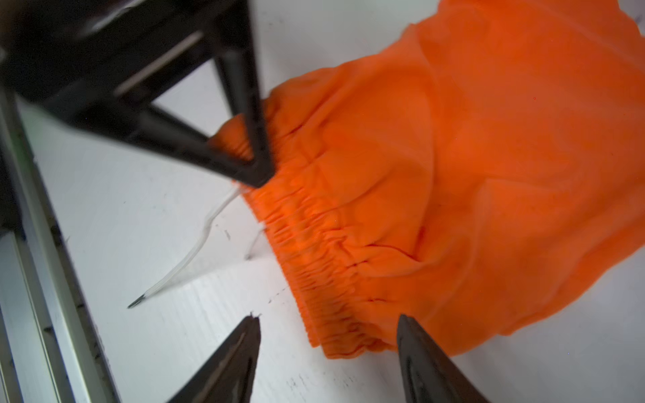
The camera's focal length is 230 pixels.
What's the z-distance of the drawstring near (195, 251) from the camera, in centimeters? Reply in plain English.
Maybe 19.9 centimeters.
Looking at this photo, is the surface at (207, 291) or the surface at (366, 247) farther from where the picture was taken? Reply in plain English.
The more distant is the surface at (207, 291).
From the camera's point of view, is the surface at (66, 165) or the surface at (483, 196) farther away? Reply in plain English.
The farther one is the surface at (66, 165).
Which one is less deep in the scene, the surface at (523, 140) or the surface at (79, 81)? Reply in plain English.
The surface at (79, 81), it seems.
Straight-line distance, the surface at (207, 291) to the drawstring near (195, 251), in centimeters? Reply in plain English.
It's about 3.5 centimeters.
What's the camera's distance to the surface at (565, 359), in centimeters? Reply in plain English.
Its depth is about 17.5 centimeters.
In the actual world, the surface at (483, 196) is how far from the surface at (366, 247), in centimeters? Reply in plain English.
11.9 centimeters or so.
